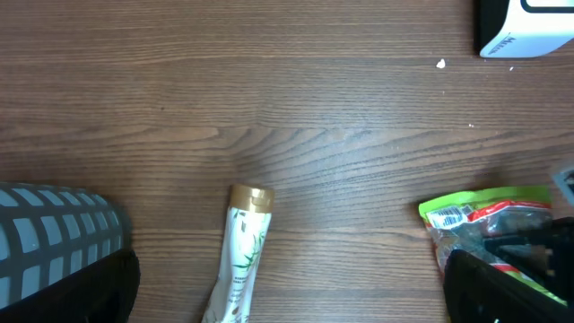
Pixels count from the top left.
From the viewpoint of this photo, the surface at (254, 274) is 31.7 centimetres away.
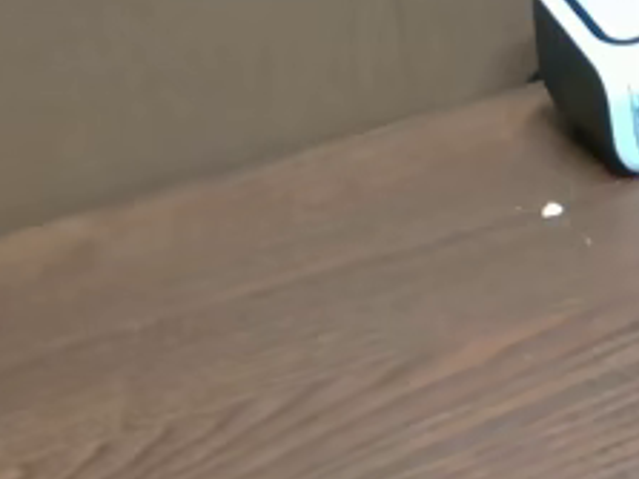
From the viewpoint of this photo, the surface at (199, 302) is 48.0 centimetres away.
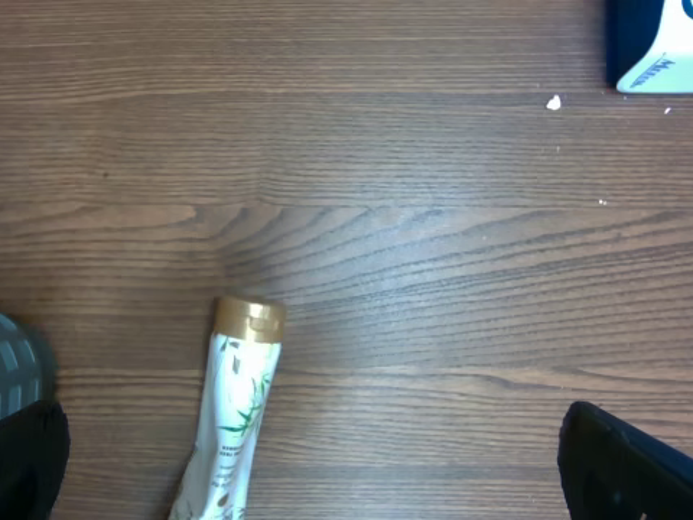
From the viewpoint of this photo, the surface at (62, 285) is 33.1 centimetres away.
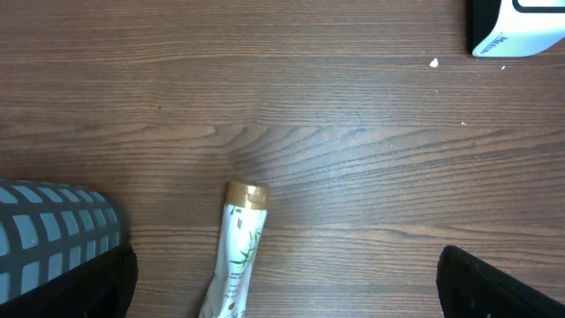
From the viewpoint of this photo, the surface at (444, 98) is 36.1 centimetres away.
